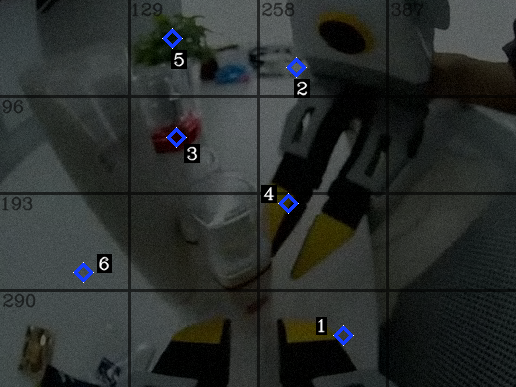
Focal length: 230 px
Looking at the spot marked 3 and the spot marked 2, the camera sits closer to the spot marked 3.
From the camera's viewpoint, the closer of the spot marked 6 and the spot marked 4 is the spot marked 4.
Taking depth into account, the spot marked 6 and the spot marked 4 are 9.0 inches apart.
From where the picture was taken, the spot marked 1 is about 5.6 inches away.
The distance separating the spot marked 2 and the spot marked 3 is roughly 43.1 inches.
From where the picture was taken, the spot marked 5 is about 28.4 inches away.
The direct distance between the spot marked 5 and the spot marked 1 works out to 39.9 inches.
